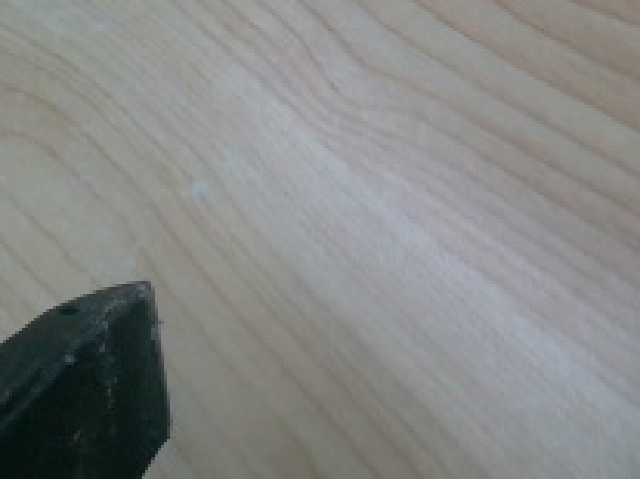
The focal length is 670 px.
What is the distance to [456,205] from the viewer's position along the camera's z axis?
12.5cm

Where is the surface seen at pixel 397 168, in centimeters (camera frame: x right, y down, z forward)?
(1.5, -1.4, 13.0)

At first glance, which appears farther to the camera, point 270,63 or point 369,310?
point 270,63

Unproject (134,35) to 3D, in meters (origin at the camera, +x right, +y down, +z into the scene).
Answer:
(-0.038, -0.043, 0.154)

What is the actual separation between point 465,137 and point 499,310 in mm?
36

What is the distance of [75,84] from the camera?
15.1 cm

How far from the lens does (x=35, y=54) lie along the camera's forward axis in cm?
15.6

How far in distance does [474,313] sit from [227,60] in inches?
2.95

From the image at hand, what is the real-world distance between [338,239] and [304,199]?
0.43 inches

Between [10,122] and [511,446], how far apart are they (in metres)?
0.118

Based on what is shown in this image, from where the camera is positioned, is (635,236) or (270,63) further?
(270,63)

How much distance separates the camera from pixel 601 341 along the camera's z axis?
109 mm

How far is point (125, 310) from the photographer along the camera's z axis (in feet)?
0.281

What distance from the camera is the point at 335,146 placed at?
13.4cm

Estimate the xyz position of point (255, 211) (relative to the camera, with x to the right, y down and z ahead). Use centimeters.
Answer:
(-1.1, -0.5, 13.2)

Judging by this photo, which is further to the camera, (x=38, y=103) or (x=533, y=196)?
(x=38, y=103)

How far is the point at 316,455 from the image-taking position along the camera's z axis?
0.365ft

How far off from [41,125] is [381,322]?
0.268 feet

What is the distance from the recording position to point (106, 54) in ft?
0.502

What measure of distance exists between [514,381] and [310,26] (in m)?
0.086

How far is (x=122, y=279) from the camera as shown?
13.1 centimetres
